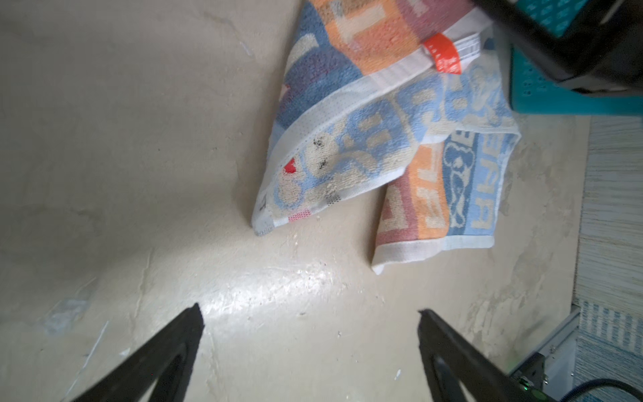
1. Estimate the sideways and vertical offset of the teal basket located at (539, 96) from the gripper's line of sight.
[a] left 0.263 meters; up 0.066 meters [b] right 0.263 meters; up 0.066 meters [c] left 0.263 meters; down 0.066 meters [d] right 0.263 meters; down 0.066 meters
b
2. Going by the picture from the wrist, should the gripper shift up or shift down to point at the red tag located at (438, 44)?
[a] down [b] up
b
3. Work out how far left or right the red tag located at (438, 44) is from the claw.
[a] left 0.092 meters [b] right 0.092 meters
b
4. If I'm looking through this camera, how far away is the teal basket located at (539, 96)?
[a] 0.134 meters [b] 0.071 meters [c] 0.252 meters [d] 0.038 meters
c
